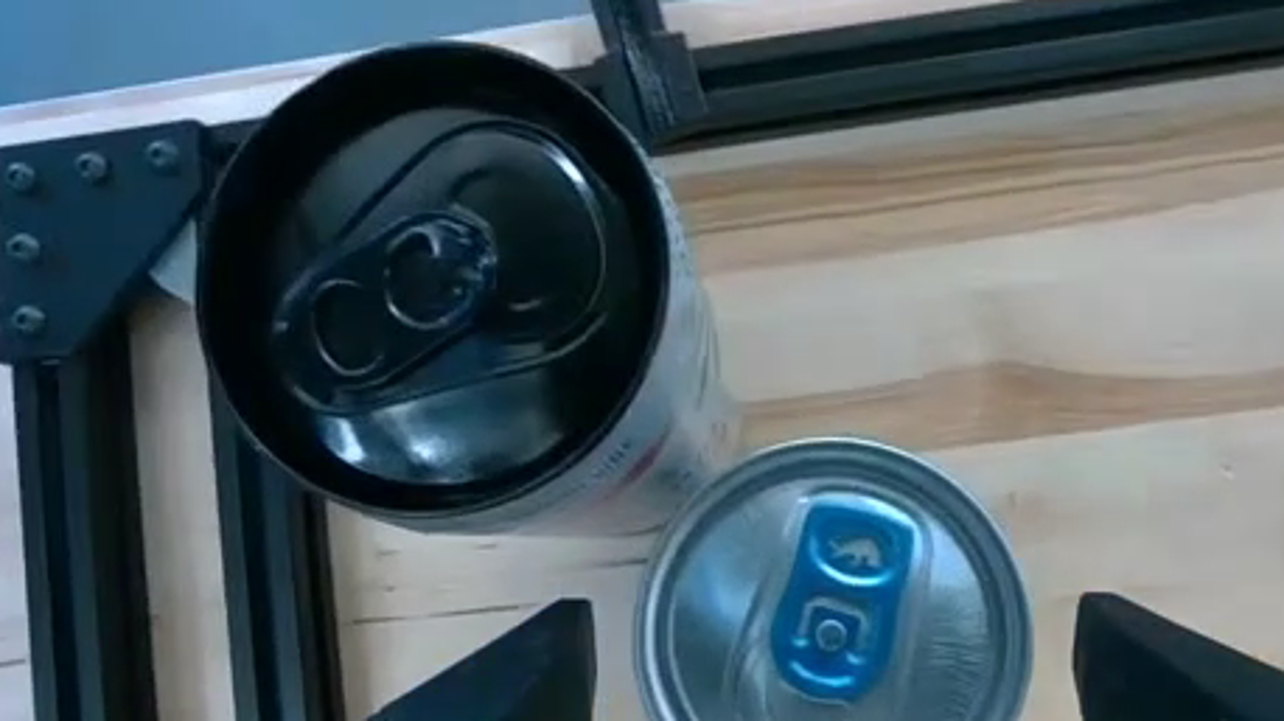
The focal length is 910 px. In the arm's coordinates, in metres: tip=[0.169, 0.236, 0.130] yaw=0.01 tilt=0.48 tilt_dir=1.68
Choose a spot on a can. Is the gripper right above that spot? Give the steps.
Can: pixel (834, 607)
Where the gripper would land: (828, 639)
Offset right in the image ≈ 0.001 m
Offset up in the image ≈ 0.005 m
Image right, in the arm's axes = (cos(yaw), sin(yaw)) = (cos(0.01), sin(0.01)) = (1.000, 0.010)
Image up, in the arm's axes = (-sin(yaw), cos(yaw)) = (-0.010, 1.000)
Move = offset right × image right + offset up × image up = 0.001 × (1.000, 0.010) + 0.005 × (-0.010, 1.000) = (0.001, 0.005) m
Goal = tip + move = (0.169, 0.236) + (0.001, 0.005) = (0.170, 0.241) m
Length of the move = √(0.001² + 0.005²) = 0.005 m
Lined up (within 0.02 m)? 0.005 < 0.02, so yes
